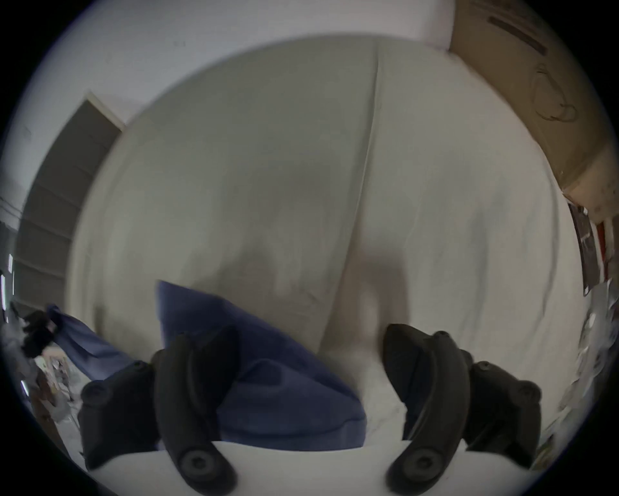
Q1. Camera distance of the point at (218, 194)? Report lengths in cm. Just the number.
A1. 12.6

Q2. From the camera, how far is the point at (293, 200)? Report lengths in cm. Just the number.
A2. 11.3

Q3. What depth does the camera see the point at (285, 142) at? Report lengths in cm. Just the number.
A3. 12.9

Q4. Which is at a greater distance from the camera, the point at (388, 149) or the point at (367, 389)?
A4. point at (388, 149)

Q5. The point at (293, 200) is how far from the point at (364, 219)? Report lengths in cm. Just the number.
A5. 4.5

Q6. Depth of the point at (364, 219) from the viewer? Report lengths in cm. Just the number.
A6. 10.3

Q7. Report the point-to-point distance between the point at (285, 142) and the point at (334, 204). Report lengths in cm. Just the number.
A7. 7.0

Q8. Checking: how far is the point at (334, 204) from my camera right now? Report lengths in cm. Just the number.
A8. 10.8

